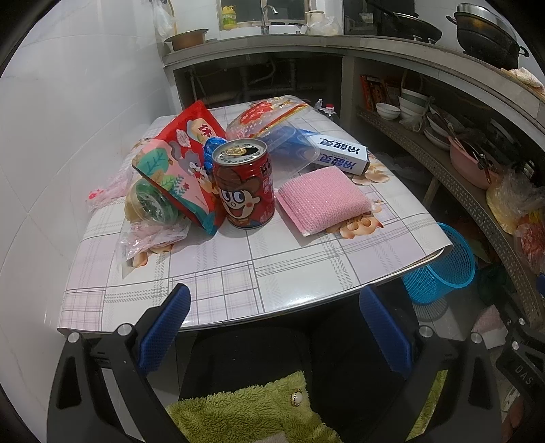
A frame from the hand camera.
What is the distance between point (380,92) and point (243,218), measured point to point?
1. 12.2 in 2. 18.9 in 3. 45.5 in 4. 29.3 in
3. 45.5 in
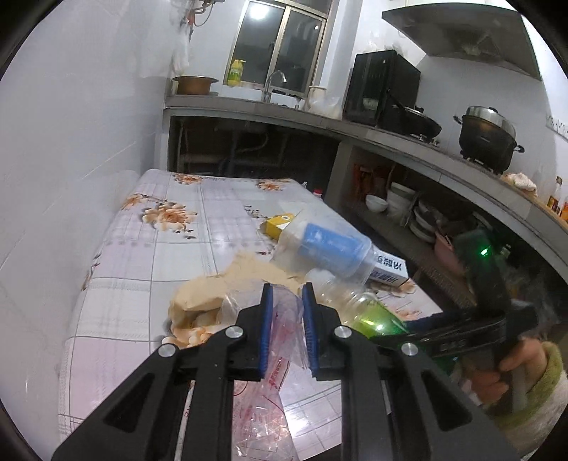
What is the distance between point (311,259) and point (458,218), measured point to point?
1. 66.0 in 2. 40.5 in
2. 40.5 in
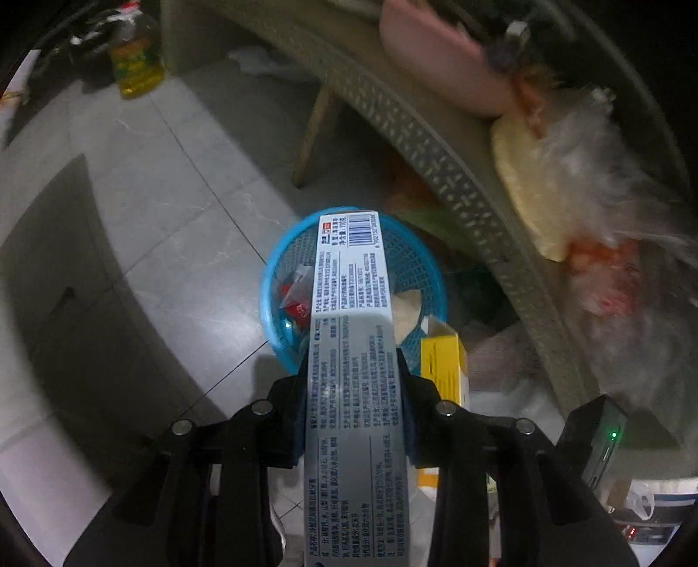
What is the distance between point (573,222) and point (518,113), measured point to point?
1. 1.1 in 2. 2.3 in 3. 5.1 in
3. 5.1 in
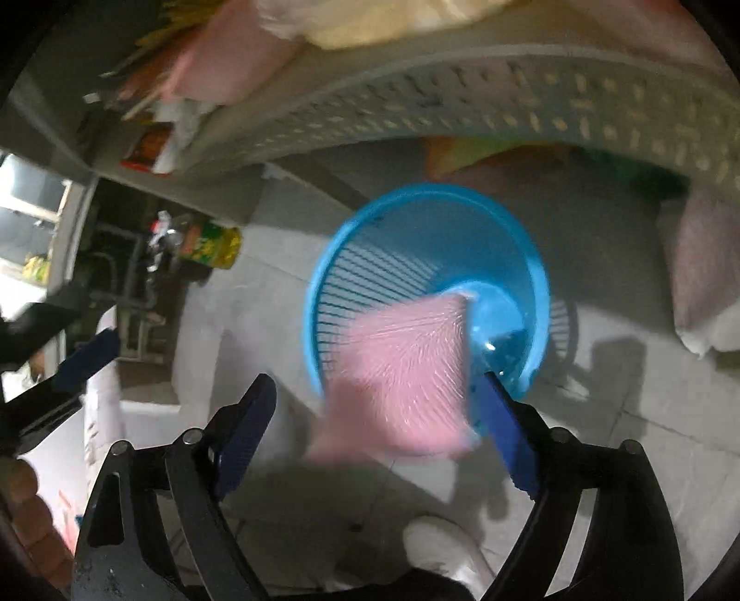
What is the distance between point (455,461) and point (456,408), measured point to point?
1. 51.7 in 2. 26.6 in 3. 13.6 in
3. 13.6 in
